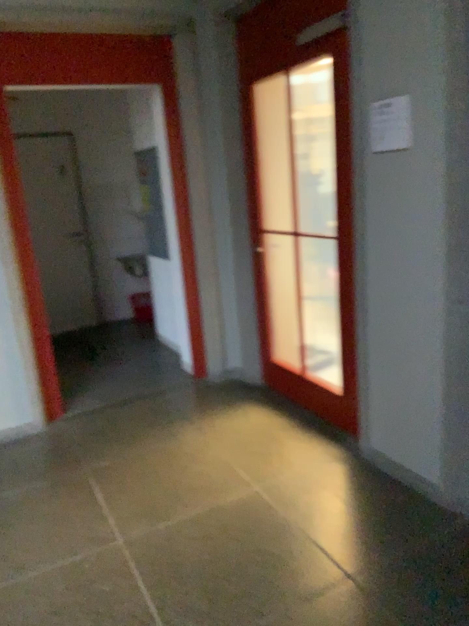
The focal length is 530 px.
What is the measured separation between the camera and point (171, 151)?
363cm

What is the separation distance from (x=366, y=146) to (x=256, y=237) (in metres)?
1.27

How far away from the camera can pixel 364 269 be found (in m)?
2.53

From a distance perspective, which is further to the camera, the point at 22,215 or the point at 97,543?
the point at 22,215

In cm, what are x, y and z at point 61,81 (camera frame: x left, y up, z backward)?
(103, 135, -316)

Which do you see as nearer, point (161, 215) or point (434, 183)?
point (434, 183)

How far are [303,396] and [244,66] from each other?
2090mm

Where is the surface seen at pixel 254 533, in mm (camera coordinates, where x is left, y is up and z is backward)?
(-86, -946, -2201)

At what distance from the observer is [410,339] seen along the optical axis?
231 cm

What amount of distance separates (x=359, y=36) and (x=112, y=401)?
8.83 ft

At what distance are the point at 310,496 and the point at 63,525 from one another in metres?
1.12

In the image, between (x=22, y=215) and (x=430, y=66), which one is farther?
(x=22, y=215)

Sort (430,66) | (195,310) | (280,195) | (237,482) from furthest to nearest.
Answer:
(195,310) → (280,195) → (237,482) → (430,66)

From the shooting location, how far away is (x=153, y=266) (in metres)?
4.75

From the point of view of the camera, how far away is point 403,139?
2135 mm

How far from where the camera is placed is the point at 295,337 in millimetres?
3818

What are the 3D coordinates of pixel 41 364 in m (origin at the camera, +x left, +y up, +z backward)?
(1.22, -0.37, -3.35)

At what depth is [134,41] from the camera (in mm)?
3342

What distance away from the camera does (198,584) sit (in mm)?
1951

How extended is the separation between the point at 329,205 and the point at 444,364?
7.16ft

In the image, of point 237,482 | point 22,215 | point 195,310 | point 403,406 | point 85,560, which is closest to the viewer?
point 85,560

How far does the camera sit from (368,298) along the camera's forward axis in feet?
8.28

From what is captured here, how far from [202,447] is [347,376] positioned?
888 millimetres
